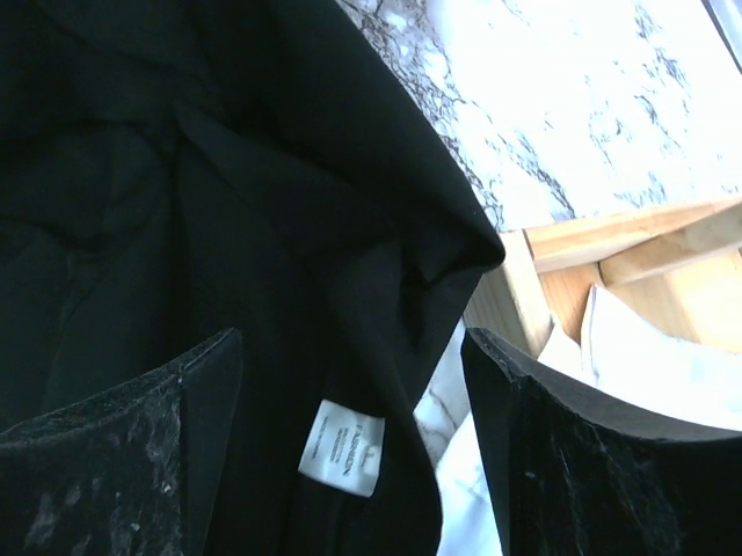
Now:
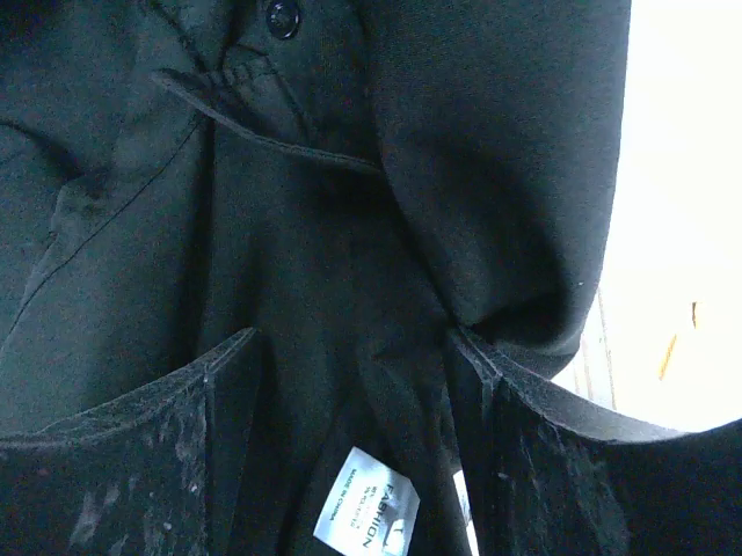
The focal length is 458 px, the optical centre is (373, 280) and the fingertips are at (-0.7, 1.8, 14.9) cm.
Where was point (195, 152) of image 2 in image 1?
[166, 209]
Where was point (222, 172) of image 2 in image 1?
[191, 215]
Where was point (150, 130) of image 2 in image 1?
[129, 202]
